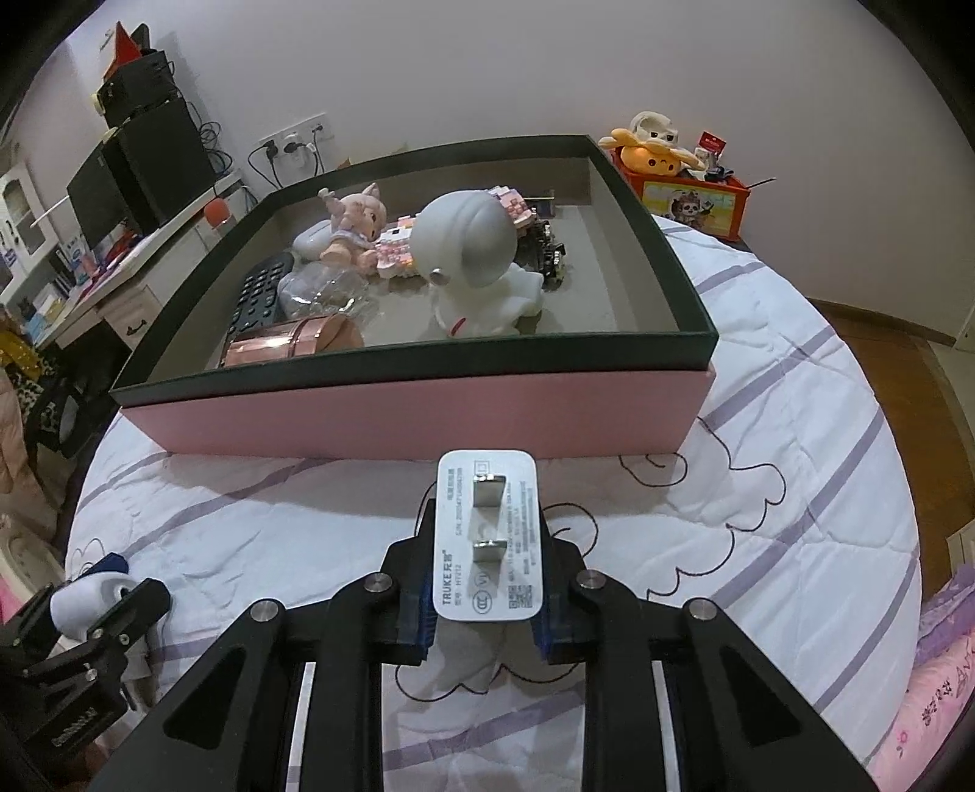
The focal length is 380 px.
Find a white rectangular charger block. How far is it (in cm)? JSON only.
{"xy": [485, 546], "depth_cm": 7.3}
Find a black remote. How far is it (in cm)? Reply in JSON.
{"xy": [259, 309], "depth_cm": 20.7}
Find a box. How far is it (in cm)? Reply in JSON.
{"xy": [610, 372], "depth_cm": 9.9}
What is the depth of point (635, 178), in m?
0.67
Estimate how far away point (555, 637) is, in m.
0.06
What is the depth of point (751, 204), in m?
0.82
